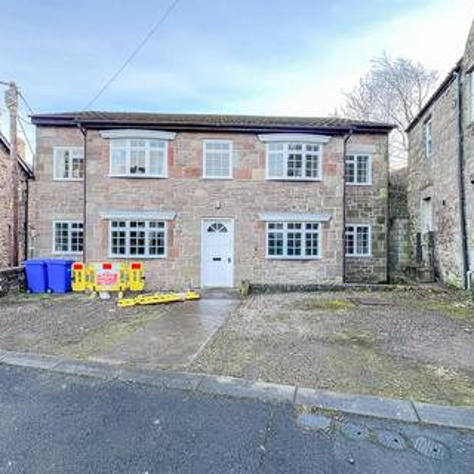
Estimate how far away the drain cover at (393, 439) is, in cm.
299.6
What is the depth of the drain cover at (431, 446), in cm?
288.6
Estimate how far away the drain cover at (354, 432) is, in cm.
314.1
